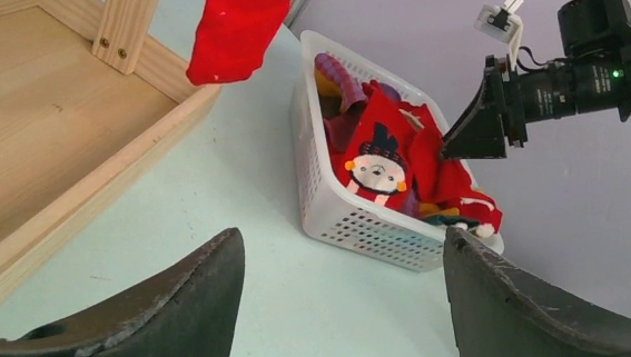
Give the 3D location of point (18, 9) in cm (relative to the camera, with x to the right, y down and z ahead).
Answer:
(-31.9, -18.2, 53.5)

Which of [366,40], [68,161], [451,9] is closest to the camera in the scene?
[68,161]

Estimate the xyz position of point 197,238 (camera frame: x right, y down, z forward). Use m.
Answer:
(-0.112, 0.057, 0.464)

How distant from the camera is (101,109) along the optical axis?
1.655ft

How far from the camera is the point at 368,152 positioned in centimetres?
52.8

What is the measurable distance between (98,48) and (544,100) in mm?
492

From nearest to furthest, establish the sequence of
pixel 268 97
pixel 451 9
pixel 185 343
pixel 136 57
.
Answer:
1. pixel 185 343
2. pixel 136 57
3. pixel 268 97
4. pixel 451 9

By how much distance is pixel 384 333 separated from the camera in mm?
510

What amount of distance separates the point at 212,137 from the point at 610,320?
1.765ft

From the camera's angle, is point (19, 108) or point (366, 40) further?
point (366, 40)

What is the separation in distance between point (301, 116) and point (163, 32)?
239mm

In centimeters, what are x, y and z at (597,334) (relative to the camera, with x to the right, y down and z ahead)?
(4.0, 2.2, 6.5)

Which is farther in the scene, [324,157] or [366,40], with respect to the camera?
[366,40]

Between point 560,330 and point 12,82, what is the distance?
52.2 cm

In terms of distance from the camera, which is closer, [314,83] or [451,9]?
[314,83]

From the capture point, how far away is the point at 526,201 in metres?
0.793

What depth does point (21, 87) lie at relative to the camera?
46.7cm

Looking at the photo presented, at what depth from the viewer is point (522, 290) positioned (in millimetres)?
90

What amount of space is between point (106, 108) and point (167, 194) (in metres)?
0.116

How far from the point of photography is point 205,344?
0.352 ft

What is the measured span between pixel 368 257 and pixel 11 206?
0.367 meters

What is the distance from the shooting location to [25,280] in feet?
1.154

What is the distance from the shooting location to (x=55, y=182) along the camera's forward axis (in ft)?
1.357
